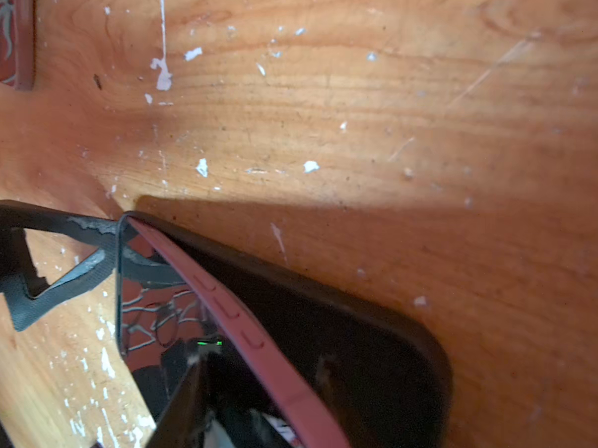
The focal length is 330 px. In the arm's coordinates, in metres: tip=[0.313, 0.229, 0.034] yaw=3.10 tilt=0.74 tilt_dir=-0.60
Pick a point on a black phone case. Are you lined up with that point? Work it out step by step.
Black phone case: pixel (364, 354)
Going straight down, the gripper lands at: (303, 339)
Error right in the image ≈ 0.025 m
Error up in the image ≈ 0.008 m (measured in the arm's xy plane; from this camera angle, the point appears below the landing spot)
Image right, in the arm's axes = (cos(yaw), sin(yaw)) = (cos(3.10), sin(3.10)) = (-0.999, 0.042)
Image up, in the arm's axes = (-sin(yaw), cos(yaw)) = (-0.042, -0.999)
Move = error right · image right + error up · image up = 0.025 · (-0.999, 0.042) + 0.008 · (-0.042, -0.999) = (-0.025, -0.007) m
New position = tip + move = (0.313, 0.229) + (-0.025, -0.007) = (0.288, 0.222) m
Distance to move = √((-0.025)² + (-0.007)²) = 0.026 m
Lined up (within 0.02 m)? 0.026 ≥ 0.02, so no
